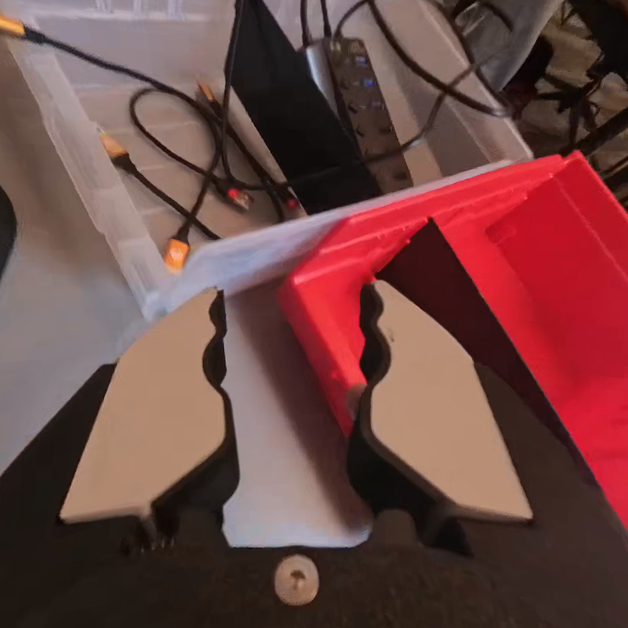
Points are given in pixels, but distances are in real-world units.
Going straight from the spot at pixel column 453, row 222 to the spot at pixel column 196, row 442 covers 29.8 cm.
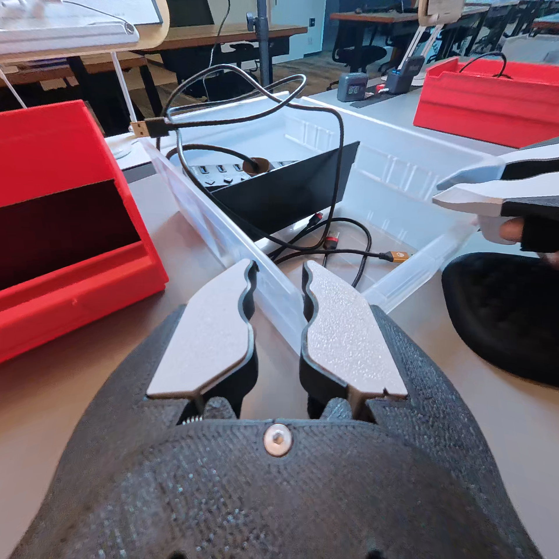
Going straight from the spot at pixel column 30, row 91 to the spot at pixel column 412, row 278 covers 172.3 cm.
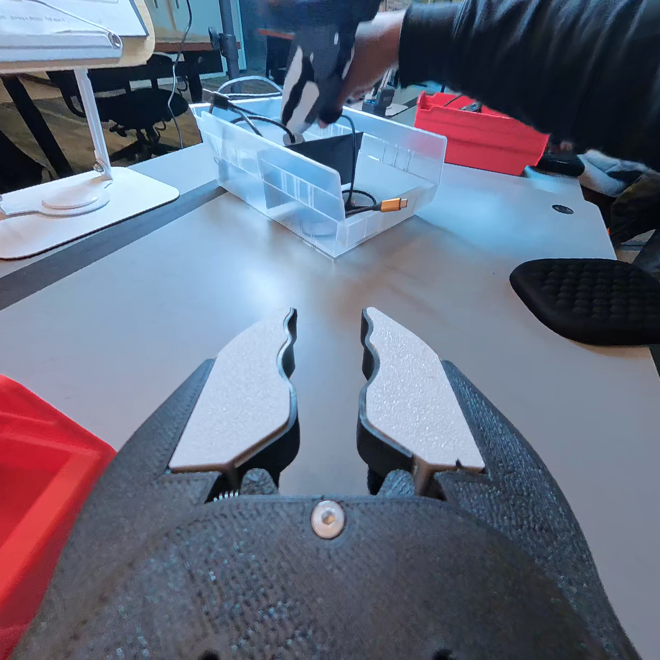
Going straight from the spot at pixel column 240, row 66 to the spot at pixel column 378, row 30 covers 645.6 cm.
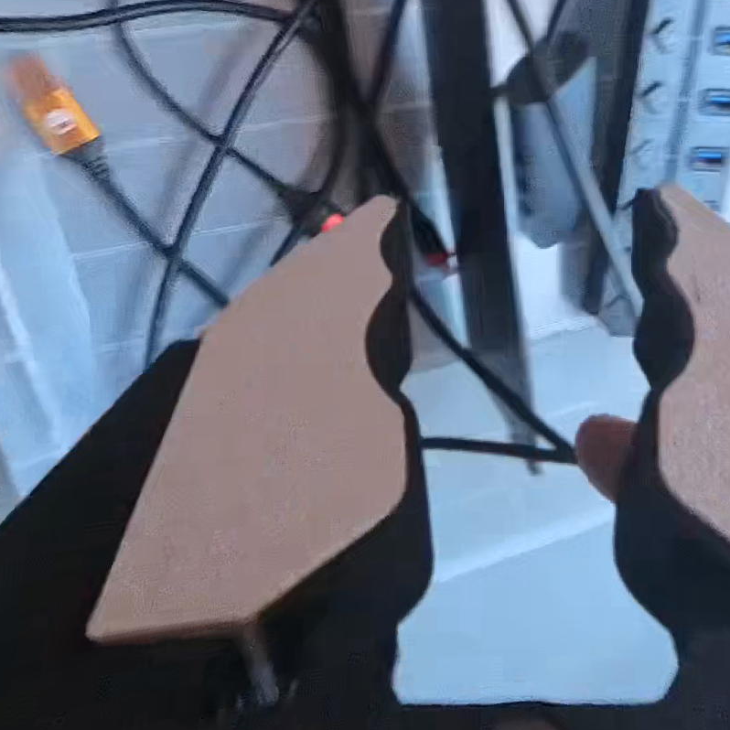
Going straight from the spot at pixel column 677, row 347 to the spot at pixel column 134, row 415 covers 6.5 cm.
